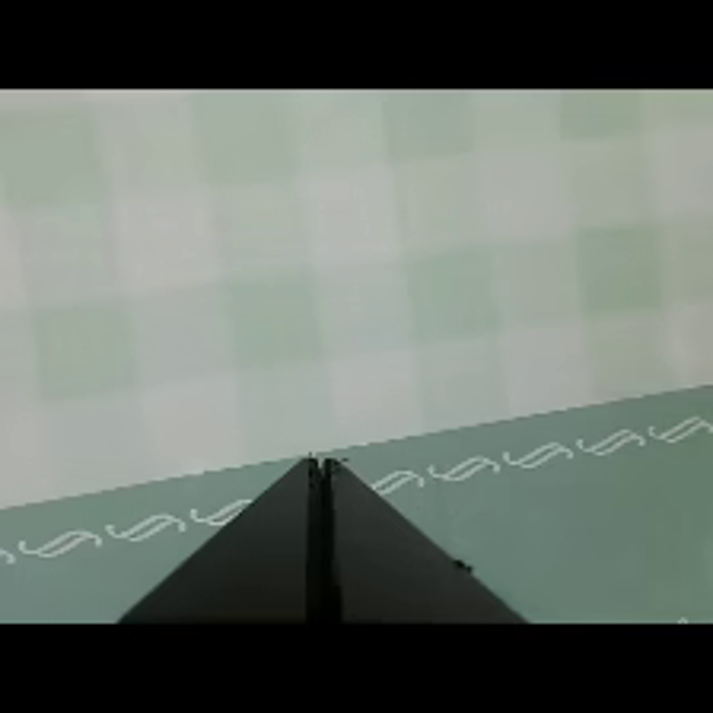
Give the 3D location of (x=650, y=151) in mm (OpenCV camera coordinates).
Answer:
(145, -99, 347)

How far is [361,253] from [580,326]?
10.5 centimetres

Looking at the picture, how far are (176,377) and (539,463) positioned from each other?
6.51 inches

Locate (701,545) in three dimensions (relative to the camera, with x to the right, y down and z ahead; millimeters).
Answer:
(172, 83, 357)

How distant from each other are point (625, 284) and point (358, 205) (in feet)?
0.419

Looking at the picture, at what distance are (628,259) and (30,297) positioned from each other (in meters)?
0.262

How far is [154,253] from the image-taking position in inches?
12.57

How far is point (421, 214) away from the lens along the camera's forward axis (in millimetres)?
334

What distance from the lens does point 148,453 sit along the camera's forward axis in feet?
1.055

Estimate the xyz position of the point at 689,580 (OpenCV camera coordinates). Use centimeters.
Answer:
(16.6, 9.9, 35.6)

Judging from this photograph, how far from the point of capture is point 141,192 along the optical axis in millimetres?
318

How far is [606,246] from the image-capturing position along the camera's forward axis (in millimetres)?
346

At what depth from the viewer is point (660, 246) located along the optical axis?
0.350 meters

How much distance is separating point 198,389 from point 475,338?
0.404 feet

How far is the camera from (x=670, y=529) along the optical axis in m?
0.354

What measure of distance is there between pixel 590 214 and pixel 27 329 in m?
0.249

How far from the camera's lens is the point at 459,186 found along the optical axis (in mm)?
336

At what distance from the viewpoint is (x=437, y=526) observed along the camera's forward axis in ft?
1.114
